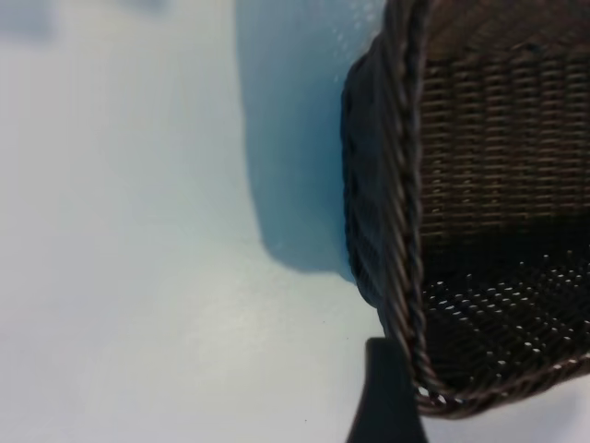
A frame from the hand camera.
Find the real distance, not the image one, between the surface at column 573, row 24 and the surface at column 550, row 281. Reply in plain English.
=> The surface at column 573, row 24 and the surface at column 550, row 281 are 143 mm apart.
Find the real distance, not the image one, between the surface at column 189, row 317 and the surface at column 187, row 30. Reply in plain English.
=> The surface at column 189, row 317 and the surface at column 187, row 30 are 136 mm apart.
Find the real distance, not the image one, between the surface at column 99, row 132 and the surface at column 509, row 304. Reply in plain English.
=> The surface at column 99, row 132 and the surface at column 509, row 304 are 228 mm apart.
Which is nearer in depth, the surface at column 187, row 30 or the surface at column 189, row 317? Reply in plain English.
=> Of the surface at column 187, row 30 and the surface at column 189, row 317, the lower depth value goes to the surface at column 187, row 30.
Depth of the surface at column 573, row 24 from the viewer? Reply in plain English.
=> The camera is separated from the surface at column 573, row 24 by 251 mm.
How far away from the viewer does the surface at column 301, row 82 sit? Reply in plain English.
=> The range from the camera to the surface at column 301, row 82 is 229 mm.
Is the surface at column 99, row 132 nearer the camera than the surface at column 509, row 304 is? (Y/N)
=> Y
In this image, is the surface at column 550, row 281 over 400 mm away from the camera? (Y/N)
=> N
